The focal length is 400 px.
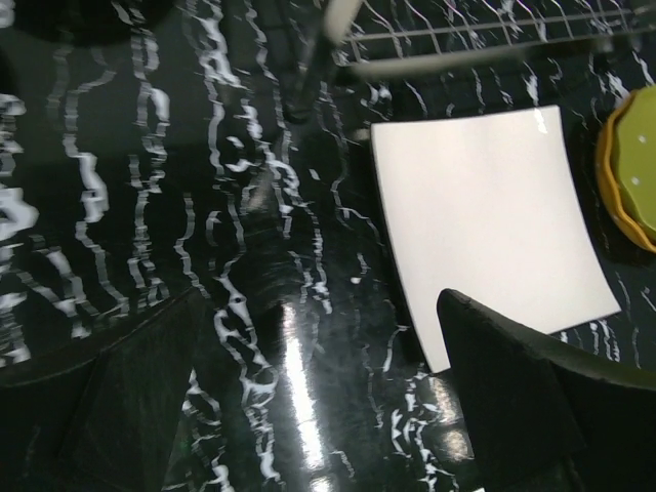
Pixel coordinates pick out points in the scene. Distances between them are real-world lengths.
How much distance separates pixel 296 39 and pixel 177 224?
196mm

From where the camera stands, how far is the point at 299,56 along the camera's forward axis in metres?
0.351

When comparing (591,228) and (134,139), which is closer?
(134,139)

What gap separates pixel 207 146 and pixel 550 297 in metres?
0.340

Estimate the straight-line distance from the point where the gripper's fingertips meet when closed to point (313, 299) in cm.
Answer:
17.5

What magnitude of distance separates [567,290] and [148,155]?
1.296ft

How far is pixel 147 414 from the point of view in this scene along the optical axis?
0.327 feet

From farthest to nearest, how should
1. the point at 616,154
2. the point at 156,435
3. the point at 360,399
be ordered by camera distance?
the point at 616,154 → the point at 360,399 → the point at 156,435

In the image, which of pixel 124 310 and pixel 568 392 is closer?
pixel 568 392

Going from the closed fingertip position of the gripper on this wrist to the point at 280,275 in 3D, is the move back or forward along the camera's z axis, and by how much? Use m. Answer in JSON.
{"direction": "forward", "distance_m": 0.168}

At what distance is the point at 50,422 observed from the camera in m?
0.065

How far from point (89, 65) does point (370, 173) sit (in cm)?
23.7

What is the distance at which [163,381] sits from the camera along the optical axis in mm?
109

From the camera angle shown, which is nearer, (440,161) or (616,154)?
(440,161)

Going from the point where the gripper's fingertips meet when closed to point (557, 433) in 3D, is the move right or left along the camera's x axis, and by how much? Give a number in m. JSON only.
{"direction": "right", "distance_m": 0.045}

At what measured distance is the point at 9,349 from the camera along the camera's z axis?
0.260 meters

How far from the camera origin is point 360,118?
0.358 m

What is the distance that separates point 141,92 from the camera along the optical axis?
12.16 inches

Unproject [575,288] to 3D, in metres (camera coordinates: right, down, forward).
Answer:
(0.241, 0.038, 0.388)

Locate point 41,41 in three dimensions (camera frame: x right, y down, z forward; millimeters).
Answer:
(-214, -155, 294)

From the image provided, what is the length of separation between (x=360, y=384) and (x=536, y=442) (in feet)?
0.821

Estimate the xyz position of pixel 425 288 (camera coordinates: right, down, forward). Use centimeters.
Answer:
(8.3, 3.4, 34.6)

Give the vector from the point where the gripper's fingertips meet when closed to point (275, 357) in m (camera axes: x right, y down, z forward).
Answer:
(-0.040, 0.063, 0.158)

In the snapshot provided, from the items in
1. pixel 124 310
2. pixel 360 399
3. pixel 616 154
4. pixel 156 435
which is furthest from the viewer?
pixel 616 154

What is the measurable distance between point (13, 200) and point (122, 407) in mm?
263

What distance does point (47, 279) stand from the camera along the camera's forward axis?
0.272 meters

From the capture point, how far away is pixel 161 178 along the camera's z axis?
303 millimetres
